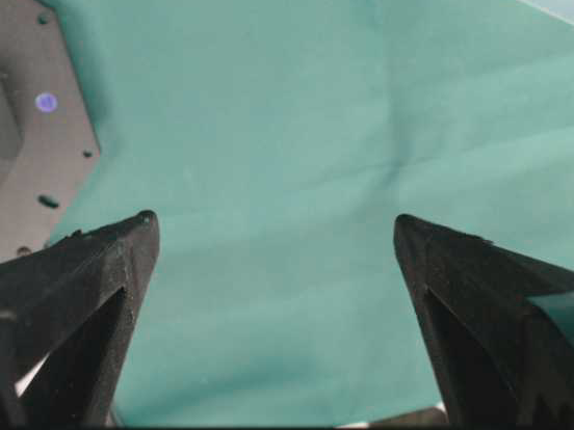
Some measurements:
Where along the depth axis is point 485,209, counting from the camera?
Approximately 18.3 inches.
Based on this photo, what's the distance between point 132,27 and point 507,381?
It's about 12.5 inches.
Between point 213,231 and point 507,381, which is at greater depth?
Point 213,231 is further away.
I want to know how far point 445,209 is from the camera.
The camera is 18.1 inches from point 445,209.
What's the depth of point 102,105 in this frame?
Depth: 15.2 inches.
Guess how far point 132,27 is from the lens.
The depth is 14.5 inches.
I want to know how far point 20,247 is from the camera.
Around 16.1 inches.
